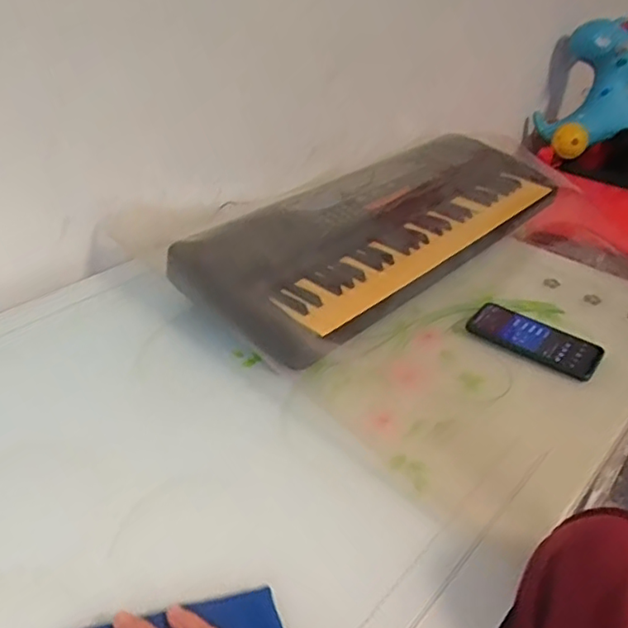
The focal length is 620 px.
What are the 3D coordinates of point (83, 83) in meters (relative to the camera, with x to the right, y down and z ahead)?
(-0.311, -0.312, 0.835)

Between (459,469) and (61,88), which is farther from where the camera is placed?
(61,88)

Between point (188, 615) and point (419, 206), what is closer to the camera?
point (188, 615)

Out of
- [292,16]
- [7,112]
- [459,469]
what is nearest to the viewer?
[459,469]

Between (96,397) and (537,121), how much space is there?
140.6cm

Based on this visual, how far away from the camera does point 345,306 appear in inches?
30.47

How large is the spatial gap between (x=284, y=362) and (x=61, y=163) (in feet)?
1.410

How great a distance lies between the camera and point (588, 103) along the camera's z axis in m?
1.670

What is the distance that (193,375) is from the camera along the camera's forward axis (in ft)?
2.390

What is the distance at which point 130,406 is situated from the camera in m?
0.696

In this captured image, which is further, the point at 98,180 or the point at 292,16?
the point at 292,16

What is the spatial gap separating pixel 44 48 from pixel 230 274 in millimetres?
385

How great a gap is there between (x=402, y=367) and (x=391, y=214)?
0.918 feet

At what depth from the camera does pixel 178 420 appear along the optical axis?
2.243 feet

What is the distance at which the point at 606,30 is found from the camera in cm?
155.2

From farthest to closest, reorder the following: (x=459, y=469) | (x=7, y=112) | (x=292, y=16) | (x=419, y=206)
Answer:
(x=292, y=16) → (x=419, y=206) → (x=7, y=112) → (x=459, y=469)

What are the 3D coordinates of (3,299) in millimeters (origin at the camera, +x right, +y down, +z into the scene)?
(-426, -20, 847)

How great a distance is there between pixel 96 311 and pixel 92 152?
23.1 centimetres

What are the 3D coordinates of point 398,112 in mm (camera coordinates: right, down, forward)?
(187, -445, 1364)

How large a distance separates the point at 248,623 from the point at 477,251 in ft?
2.275

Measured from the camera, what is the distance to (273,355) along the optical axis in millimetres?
719

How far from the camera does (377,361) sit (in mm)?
749

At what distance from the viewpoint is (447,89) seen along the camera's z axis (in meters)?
1.328
